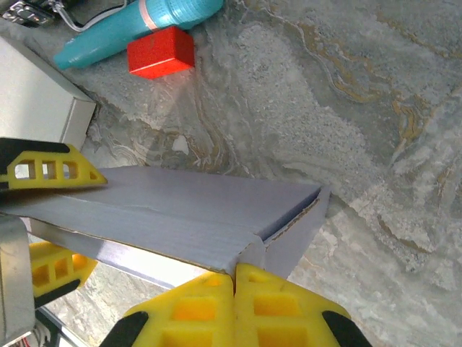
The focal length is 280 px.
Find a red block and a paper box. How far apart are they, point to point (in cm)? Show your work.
Red block: at (162, 53), depth ≈ 25.6 cm
Paper box: at (164, 225), depth ≈ 11.0 cm
Offset in the image plane ≈ 13.5 cm
Depth offset = 25.6 − 11.0 = 14.6 cm
Total distance = √(offset in the image plane² + depth offset²) = √(13.5² + 14.6²) = 19.9 cm
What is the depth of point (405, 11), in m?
0.192
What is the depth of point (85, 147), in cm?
36.0
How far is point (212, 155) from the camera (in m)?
0.270
